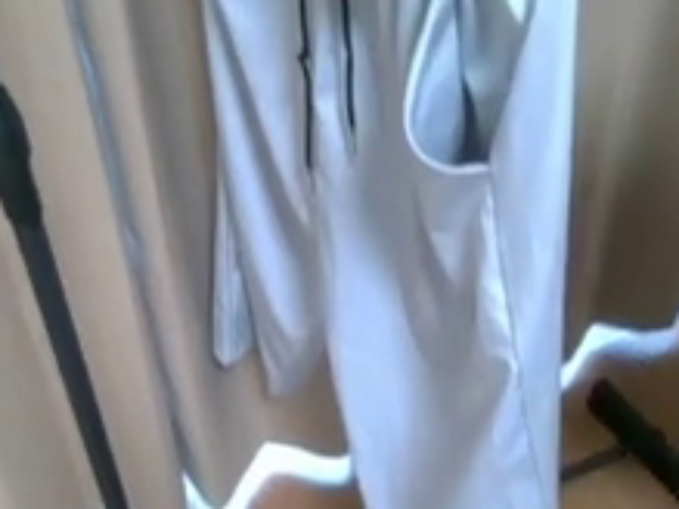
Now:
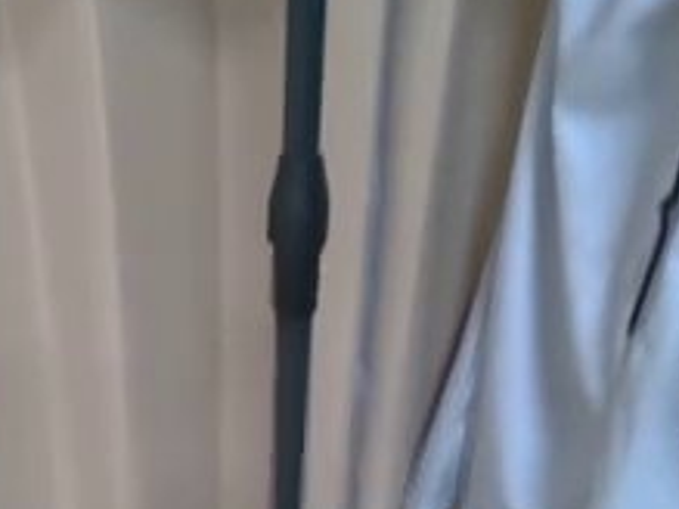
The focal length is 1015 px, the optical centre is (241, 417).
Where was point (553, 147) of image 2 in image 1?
[225, 19]
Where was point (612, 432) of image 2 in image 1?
[318, 249]
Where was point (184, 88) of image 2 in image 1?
out of view
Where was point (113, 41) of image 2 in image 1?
out of view
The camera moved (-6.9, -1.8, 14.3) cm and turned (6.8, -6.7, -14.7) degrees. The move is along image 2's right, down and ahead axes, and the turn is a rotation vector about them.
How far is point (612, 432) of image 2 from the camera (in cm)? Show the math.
Match in image 1: (318, 249)
Lens distortion: small
Corrected for the turn = (318, 249) rotated by (-6.8, 6.7, 14.7) degrees = (462, 408)
Disparity in x = 462 - 612 = -150 px
Pixels from centre = 462 - 241 = 221 px
Depth = (focal length * move right - pixels from centre * move ahead) / disparity = (1015 * (-6.9) - 221 * 14.3) / (-150) = (-7003.5 - 3160.3) / (-150) = -10163.8 / (-150) = 67.8 cm
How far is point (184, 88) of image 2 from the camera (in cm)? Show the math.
Match in image 1: out of view, so can't triangulate
Estimated depth: about 80.0 cm
